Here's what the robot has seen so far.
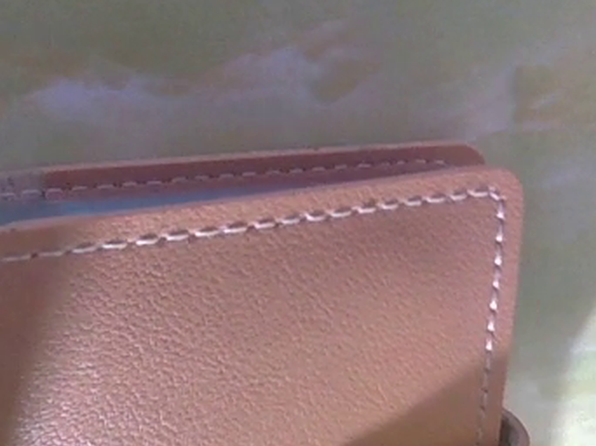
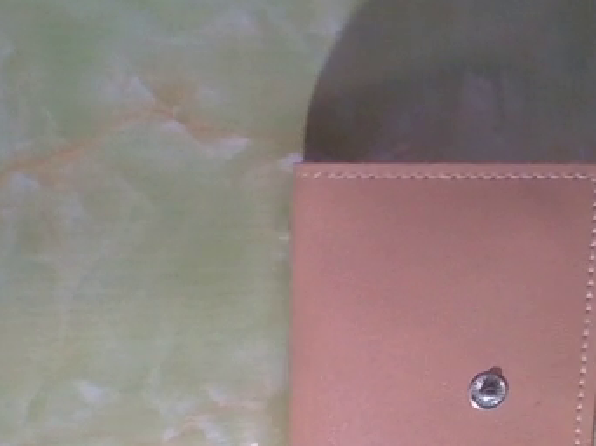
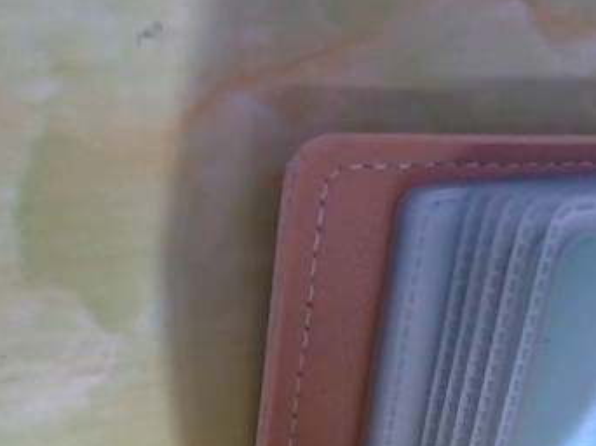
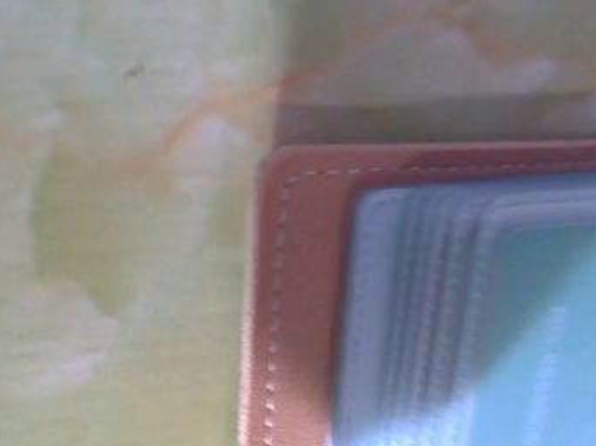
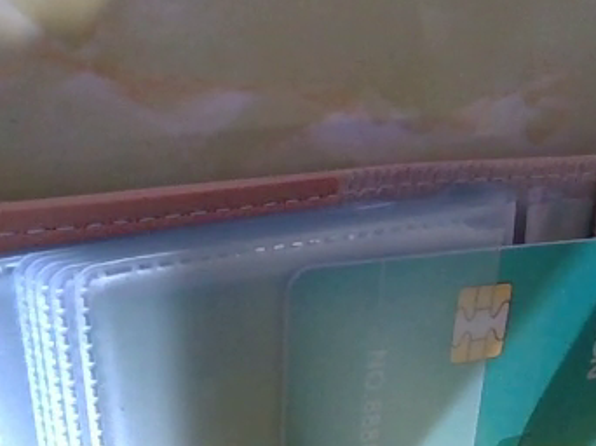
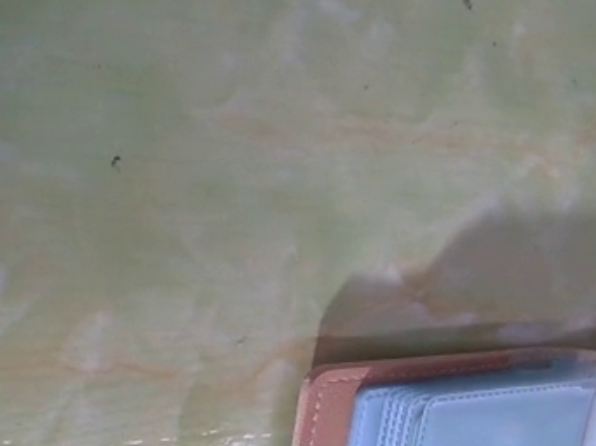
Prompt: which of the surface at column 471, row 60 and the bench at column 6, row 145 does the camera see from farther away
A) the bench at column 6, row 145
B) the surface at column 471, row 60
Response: B) the surface at column 471, row 60

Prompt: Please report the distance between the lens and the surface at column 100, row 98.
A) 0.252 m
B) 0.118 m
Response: B) 0.118 m

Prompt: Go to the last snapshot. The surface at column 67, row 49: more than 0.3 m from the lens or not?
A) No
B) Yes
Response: A) No

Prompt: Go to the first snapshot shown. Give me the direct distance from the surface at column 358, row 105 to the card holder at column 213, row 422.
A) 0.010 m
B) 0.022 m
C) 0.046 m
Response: C) 0.046 m

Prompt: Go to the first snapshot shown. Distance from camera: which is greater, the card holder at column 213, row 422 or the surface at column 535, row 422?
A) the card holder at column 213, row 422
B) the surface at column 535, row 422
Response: B) the surface at column 535, row 422

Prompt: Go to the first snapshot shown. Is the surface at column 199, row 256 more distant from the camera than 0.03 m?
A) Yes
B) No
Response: A) Yes

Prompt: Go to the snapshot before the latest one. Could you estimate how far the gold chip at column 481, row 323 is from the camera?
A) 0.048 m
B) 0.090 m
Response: B) 0.090 m

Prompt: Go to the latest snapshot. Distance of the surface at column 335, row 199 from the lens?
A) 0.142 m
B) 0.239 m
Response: A) 0.142 m

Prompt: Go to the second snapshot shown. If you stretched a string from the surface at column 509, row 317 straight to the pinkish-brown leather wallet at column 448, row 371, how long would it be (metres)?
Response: 0.019 m

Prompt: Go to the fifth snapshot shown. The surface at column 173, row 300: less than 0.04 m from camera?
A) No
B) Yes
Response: A) No

